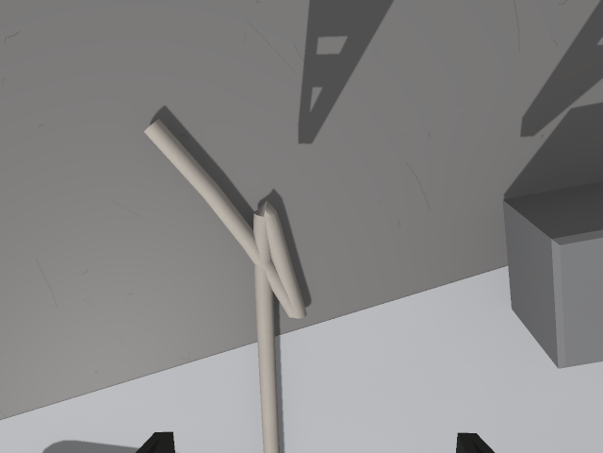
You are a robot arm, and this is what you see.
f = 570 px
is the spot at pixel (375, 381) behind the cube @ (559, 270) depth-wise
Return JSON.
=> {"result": true}
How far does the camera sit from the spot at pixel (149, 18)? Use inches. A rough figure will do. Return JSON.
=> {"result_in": 7}
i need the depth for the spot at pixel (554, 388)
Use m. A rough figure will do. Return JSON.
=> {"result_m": 0.21}
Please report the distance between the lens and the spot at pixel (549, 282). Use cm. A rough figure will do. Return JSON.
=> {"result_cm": 15}
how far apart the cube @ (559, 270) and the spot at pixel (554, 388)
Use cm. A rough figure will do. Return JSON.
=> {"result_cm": 8}
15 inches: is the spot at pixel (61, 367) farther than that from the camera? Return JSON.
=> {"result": false}
